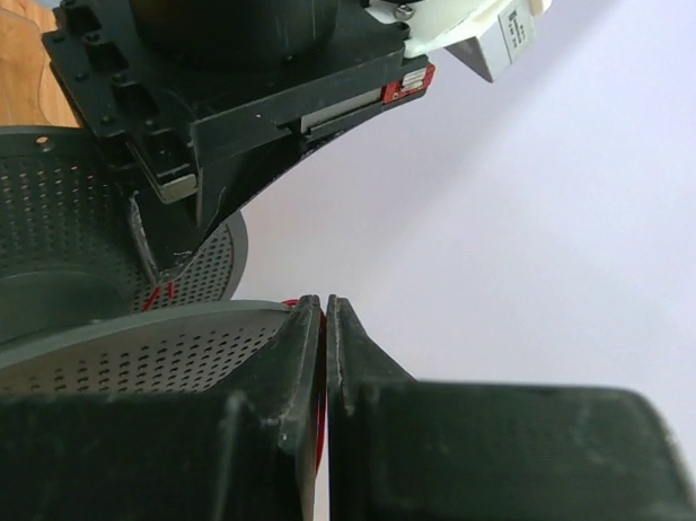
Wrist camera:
need to line the fingers up with the grey spool located at (159, 351), which way, left or right?
left
